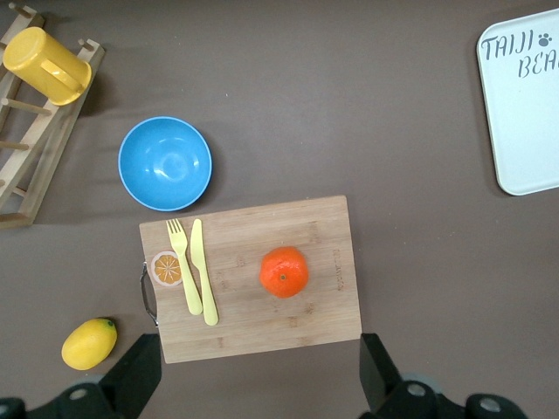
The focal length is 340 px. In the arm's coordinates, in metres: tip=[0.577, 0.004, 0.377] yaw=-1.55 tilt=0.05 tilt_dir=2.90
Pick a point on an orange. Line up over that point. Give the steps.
Orange: at (284, 271)
Going straight down, the gripper lands at: (279, 221)
Gap right in the picture ≈ 0.008 m
Gap up in the picture ≈ -0.061 m
Picture right, in the arm's axes = (cos(yaw), sin(yaw)) = (cos(-1.55), sin(-1.55)) = (0.021, -1.000)
Picture up, in the arm's axes = (-sin(yaw), cos(yaw)) = (1.000, 0.021)
Move = gap right × picture right + gap up × picture up = 0.008 × (0.021, -1.000) + (-0.061) × (1.000, 0.021) = (-0.061, -0.009) m
Target = tip + move = (0.577, 0.004) + (-0.061, -0.009) = (0.516, -0.005) m
Length of the move = √((-0.061)² + (-0.009)²) = 0.062 m
Lined up before moving (within 0.02 m)? 0.062 ≥ 0.02, so no
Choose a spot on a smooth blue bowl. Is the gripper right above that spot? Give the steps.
Smooth blue bowl: at (163, 154)
Going straight down, the gripper lands at: (279, 221)
Gap right in the picture ≈ -0.175 m
Gap up in the picture ≈ 0.106 m
Picture right, in the arm's axes = (cos(yaw), sin(yaw)) = (cos(-1.55), sin(-1.55)) = (0.021, -1.000)
Picture up, in the arm's axes = (-sin(yaw), cos(yaw)) = (1.000, 0.021)
Move = gap right × picture right + gap up × picture up = -0.175 × (0.021, -1.000) + 0.106 × (1.000, 0.021) = (0.102, 0.177) m
Target = tip + move = (0.577, 0.004) + (0.102, 0.177) = (0.679, 0.181) m
Length of the move = √(0.102² + 0.177²) = 0.204 m
Lined up (within 0.02 m)? 0.204 ≥ 0.02, so no
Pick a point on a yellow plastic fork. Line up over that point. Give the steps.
Yellow plastic fork: at (179, 242)
Going straight down, the gripper lands at: (279, 221)
Gap right in the picture ≈ -0.156 m
Gap up in the picture ≈ -0.029 m
Picture right, in the arm's axes = (cos(yaw), sin(yaw)) = (cos(-1.55), sin(-1.55)) = (0.021, -1.000)
Picture up, in the arm's axes = (-sin(yaw), cos(yaw)) = (1.000, 0.021)
Move = gap right × picture right + gap up × picture up = -0.156 × (0.021, -1.000) + (-0.029) × (1.000, 0.021) = (-0.032, 0.155) m
Target = tip + move = (0.577, 0.004) + (-0.032, 0.155) = (0.545, 0.159) m
Length of the move = √((-0.032)² + 0.155²) = 0.158 m
Lined up before moving (within 0.02 m)? 0.158 ≥ 0.02, so no
